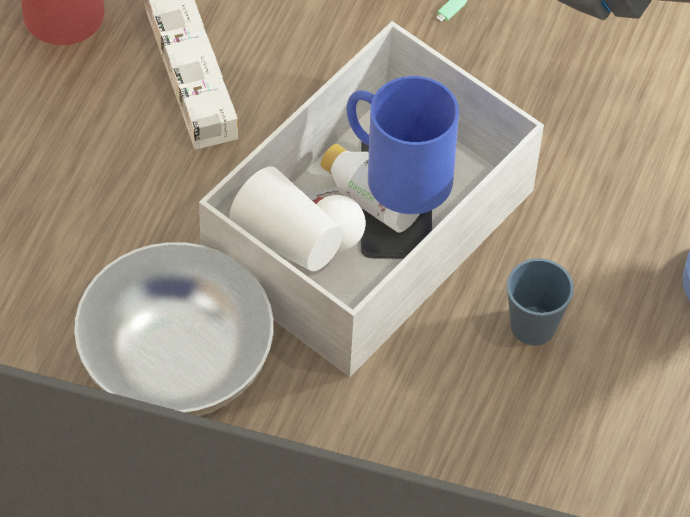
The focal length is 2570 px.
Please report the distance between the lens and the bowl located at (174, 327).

2.60 meters

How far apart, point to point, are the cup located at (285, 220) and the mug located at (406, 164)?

0.13 meters

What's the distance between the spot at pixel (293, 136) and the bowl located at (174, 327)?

0.23 meters

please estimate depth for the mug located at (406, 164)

2.54 meters

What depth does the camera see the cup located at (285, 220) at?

2.52 meters

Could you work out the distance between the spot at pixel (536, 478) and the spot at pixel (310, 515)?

0.53 meters

